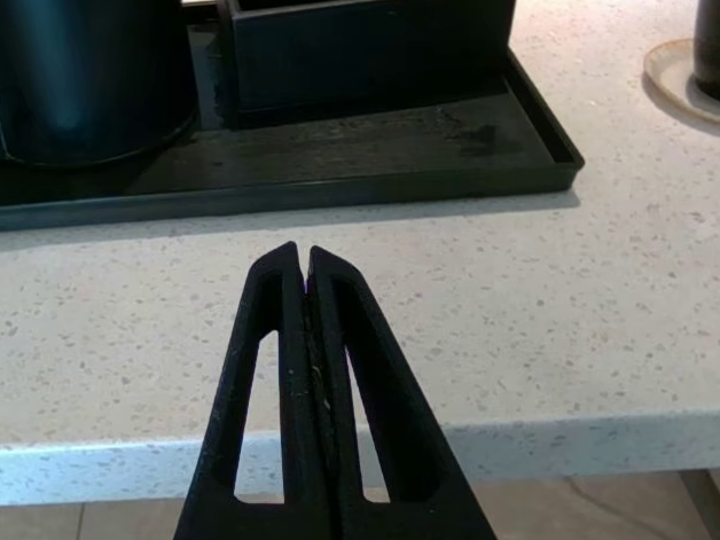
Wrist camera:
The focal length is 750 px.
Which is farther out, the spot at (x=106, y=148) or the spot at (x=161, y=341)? spot at (x=106, y=148)
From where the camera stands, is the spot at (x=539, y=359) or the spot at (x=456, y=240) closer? spot at (x=539, y=359)
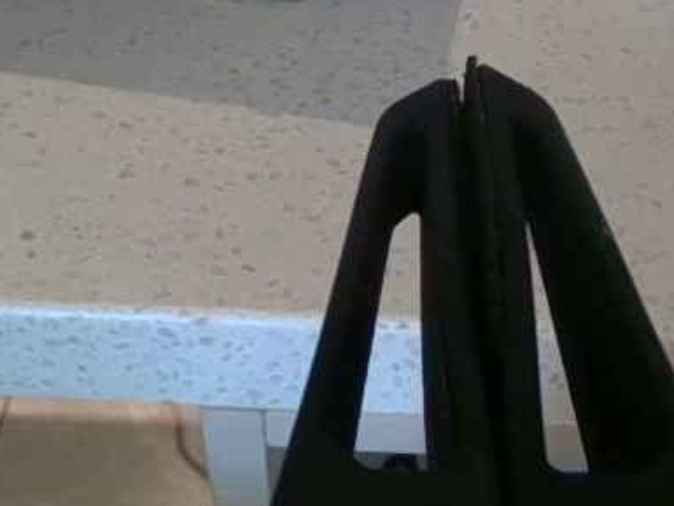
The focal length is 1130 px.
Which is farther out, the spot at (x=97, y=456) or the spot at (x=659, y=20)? spot at (x=97, y=456)
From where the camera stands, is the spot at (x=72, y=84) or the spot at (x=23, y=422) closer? spot at (x=72, y=84)
